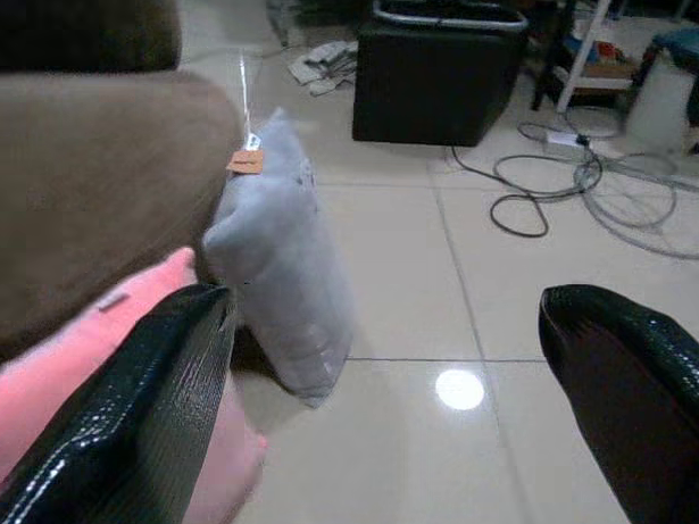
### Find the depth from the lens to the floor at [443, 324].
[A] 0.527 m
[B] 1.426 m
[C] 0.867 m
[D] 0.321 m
[C] 0.867 m

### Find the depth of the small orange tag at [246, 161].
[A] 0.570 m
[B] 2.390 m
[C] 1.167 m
[A] 0.570 m

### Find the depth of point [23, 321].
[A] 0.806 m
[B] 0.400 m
[B] 0.400 m

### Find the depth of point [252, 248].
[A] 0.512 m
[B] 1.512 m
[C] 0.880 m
[A] 0.512 m

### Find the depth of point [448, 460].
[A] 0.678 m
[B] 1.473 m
[A] 0.678 m

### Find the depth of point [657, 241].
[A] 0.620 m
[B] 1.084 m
[B] 1.084 m

